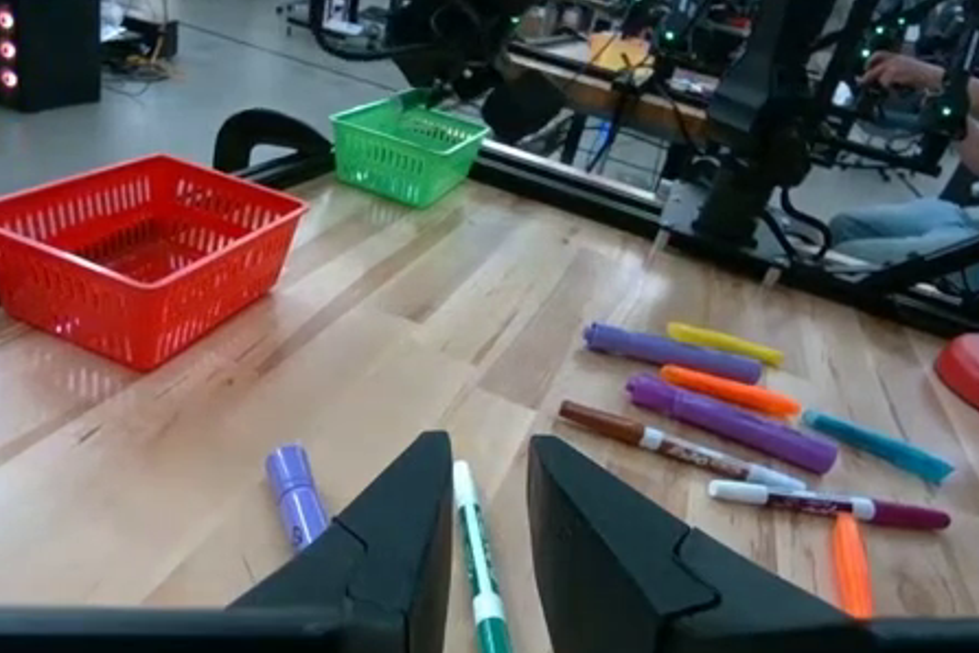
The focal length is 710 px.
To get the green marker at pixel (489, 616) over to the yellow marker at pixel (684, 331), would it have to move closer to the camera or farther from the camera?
farther
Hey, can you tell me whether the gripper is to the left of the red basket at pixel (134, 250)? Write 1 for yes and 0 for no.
0
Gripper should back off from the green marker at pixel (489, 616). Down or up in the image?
up
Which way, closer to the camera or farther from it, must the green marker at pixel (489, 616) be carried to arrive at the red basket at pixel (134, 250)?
farther
